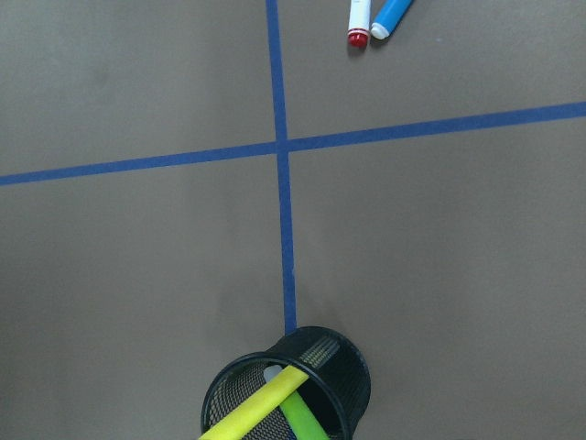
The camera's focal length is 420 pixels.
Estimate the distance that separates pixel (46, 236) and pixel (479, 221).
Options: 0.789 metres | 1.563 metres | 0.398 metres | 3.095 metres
0.398 metres
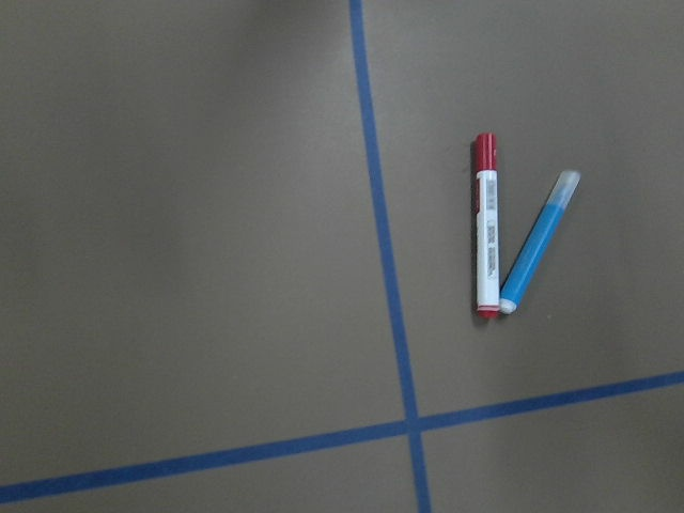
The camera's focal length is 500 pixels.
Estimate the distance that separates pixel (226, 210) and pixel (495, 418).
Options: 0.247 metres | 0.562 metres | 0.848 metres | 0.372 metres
0.247 metres
